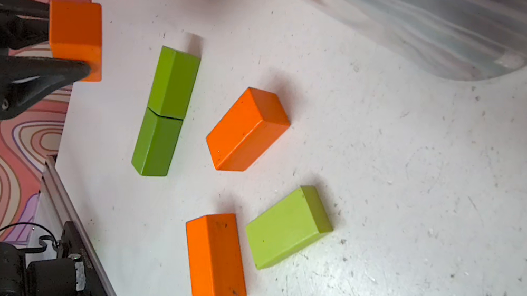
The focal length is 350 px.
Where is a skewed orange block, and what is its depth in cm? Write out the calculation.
Pixel: (252, 125)
Opposite edges: (213, 162), (277, 98)
Apparent size = √((277 − 213)² + (162 − 98)²) = 91 px
True size ≈ 6.7 cm
Depth = focal length × true size / apparent size = 350 × 6.7 / 91 = 25.8 cm
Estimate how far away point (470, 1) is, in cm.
11.4
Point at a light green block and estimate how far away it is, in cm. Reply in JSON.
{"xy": [294, 223], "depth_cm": 22.6}
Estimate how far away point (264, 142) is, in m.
0.263
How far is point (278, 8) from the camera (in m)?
0.284
